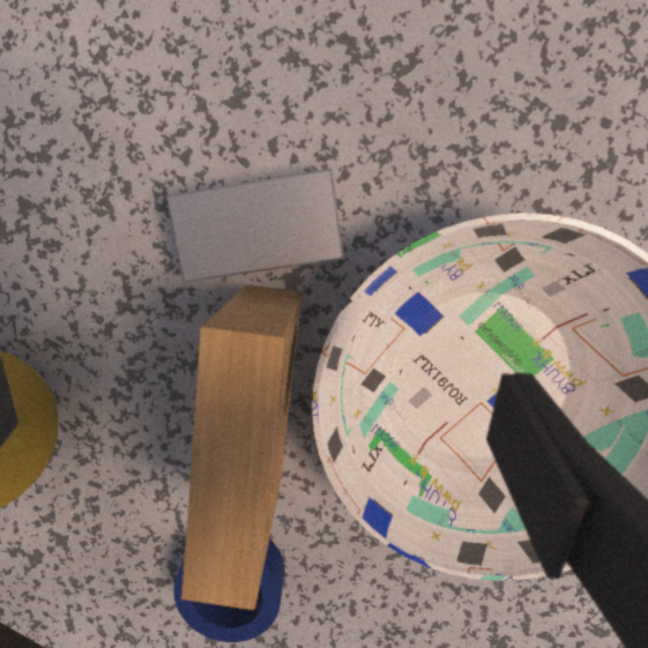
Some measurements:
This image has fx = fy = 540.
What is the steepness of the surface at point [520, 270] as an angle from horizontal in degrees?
approximately 44 degrees
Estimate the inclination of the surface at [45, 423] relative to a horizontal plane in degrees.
approximately 89 degrees
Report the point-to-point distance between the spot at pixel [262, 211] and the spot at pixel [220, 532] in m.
approximately 0.11m
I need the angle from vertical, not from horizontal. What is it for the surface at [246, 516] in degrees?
approximately 90 degrees
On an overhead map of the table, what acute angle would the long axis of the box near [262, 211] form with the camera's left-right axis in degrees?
approximately 8 degrees
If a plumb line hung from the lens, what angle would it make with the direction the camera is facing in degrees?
approximately 13 degrees
